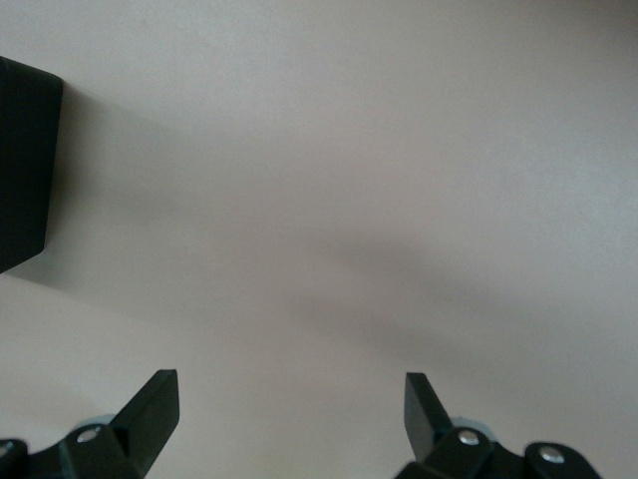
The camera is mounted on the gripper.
<question>What planar move lines the claw up with the black box located at x=30, y=90, no forward motion?</question>
<answer>28.5 cm left, then 18.6 cm up</answer>
<question>fingertips to the black box located at x=30, y=90, forward component along the approach axis only?</question>
<answer>about 25.3 cm</answer>
